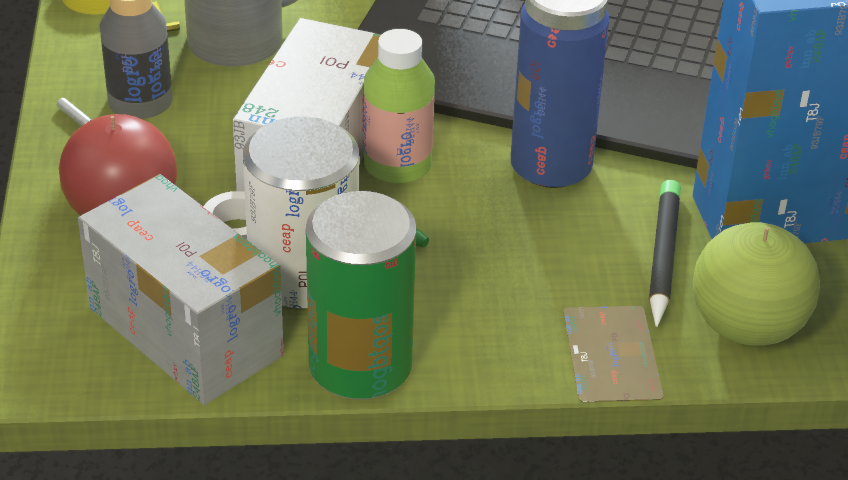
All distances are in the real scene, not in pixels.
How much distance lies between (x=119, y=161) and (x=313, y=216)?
0.617 ft

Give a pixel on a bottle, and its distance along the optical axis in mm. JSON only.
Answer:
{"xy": [398, 110], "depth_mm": 1256}

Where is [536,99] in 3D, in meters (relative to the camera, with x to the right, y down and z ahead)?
(0.078, -0.097, 1.247)

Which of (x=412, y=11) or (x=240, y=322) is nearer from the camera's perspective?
(x=240, y=322)

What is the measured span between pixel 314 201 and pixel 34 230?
0.765ft

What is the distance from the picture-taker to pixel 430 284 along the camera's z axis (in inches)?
47.99

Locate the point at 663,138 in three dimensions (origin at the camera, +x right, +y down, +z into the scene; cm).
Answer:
(17.6, -7.4, 132.7)

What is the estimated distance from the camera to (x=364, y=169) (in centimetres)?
131.0

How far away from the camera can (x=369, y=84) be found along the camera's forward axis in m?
1.26

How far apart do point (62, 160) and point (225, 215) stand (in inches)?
4.64

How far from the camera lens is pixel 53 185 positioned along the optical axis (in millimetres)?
1287

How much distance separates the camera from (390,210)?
1087 mm

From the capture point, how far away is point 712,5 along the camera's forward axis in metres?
1.46

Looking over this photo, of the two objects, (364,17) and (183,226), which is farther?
(364,17)

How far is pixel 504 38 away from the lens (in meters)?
1.42

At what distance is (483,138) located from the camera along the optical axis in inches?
52.80

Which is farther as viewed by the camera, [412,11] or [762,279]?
[412,11]

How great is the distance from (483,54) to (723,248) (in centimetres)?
32.5
